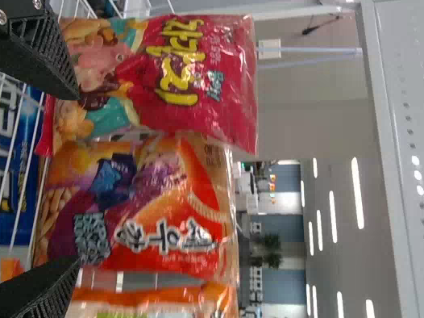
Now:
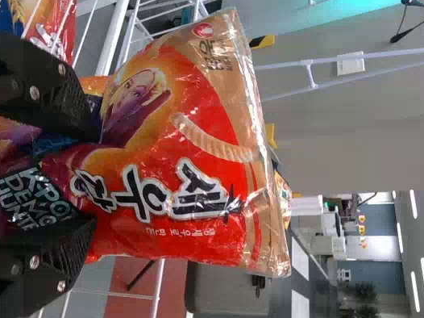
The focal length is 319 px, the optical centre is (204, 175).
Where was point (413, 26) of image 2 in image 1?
[319, 24]
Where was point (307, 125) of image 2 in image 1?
hidden
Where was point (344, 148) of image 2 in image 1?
[261, 125]
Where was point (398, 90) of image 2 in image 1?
[306, 80]
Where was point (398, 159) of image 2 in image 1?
[302, 135]
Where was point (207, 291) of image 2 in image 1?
hidden
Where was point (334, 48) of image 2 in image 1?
[257, 33]
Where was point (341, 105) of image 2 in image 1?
[260, 88]
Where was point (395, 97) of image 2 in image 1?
[303, 85]
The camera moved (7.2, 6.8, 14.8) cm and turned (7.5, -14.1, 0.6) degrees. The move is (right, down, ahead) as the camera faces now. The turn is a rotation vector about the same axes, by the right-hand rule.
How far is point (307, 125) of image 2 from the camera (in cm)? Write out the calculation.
Match in image 1: hidden, so can't triangulate
Depth by eye ≈ 148.1 cm
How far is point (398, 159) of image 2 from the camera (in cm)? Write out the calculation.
Match in image 1: (302, 135)
Lens distortion: small
Without the rotation = (302, 135) rotated by (-7.5, 14.1, -0.6) degrees = (395, 173)
Parallax in y = 173 − 159 = 14 px
Pixels from centre = 173 − 175 = -2 px
Depth = (focal length × move down − pixels from centre × move ahead) ÷ parallax = (319 × 6.8 − (-2) × 14.8) ÷ 14 = (2169.2 − (-29.6)) ÷ 14 = 2198.8 ÷ 14 = 157.1 cm
